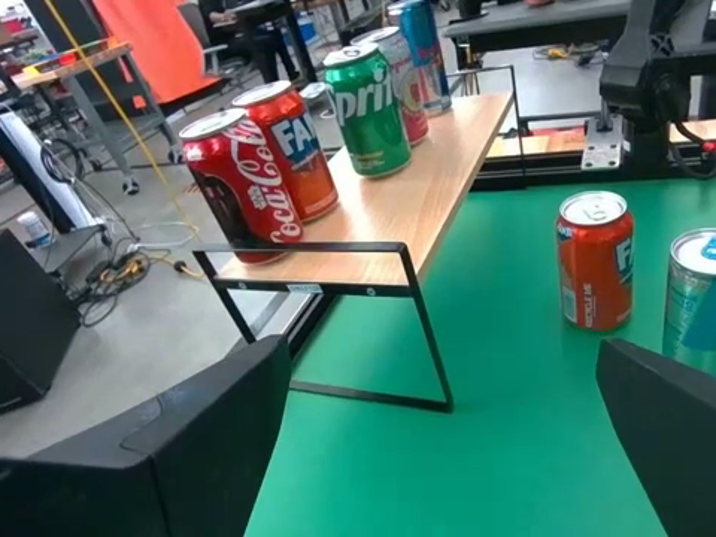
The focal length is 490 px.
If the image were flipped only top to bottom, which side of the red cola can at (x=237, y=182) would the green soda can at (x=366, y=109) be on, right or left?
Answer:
right
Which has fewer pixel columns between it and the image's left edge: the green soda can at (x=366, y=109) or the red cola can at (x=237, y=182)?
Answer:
the red cola can
